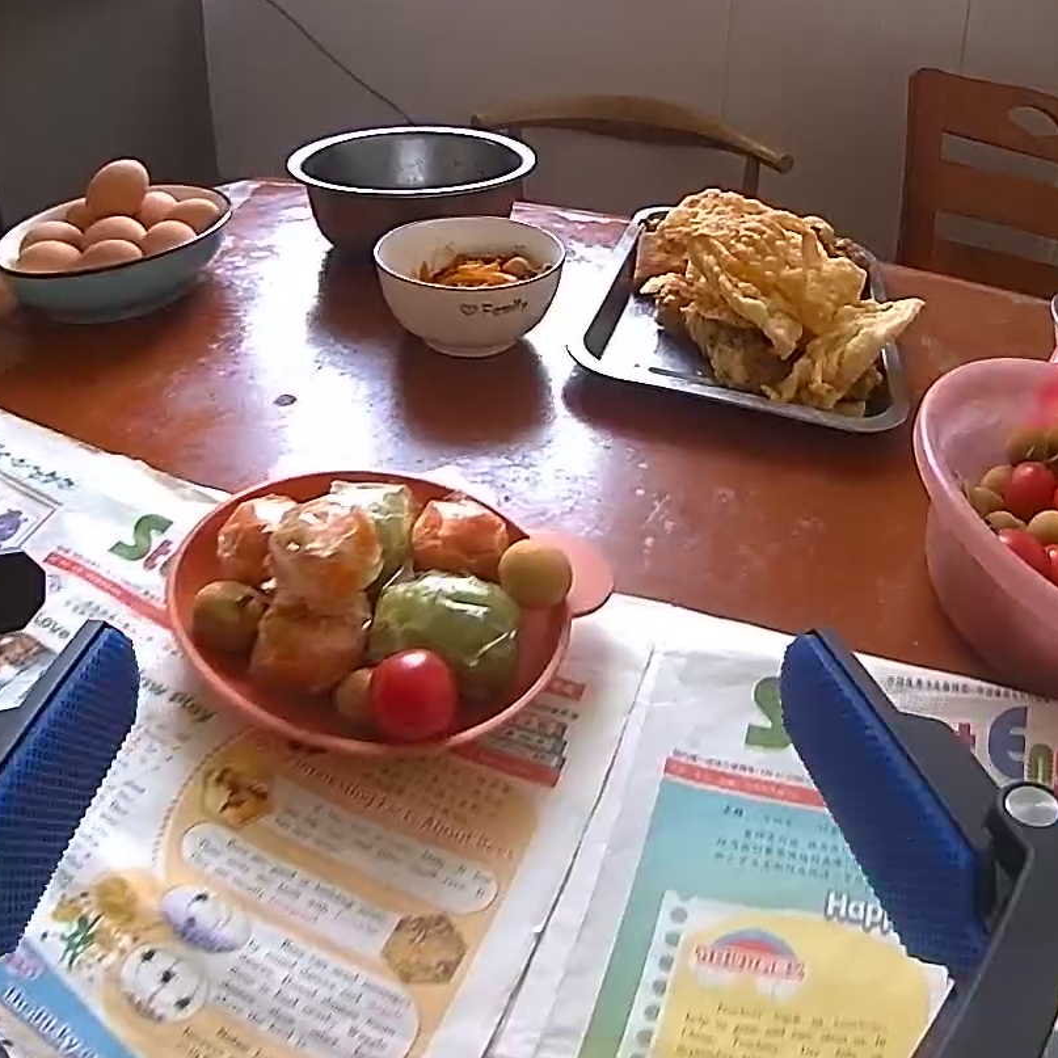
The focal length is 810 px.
- Let me know whether the red tomato at [412, 686] exceeds 12 mm in width. Answer in JSON.
- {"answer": true}
- I need the actual distance from the orange plate at [295, 716] to the bowl at [1031, 633], not the on-screen one. (Unit: millimetres) Answer in JSON.
- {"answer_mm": 275}
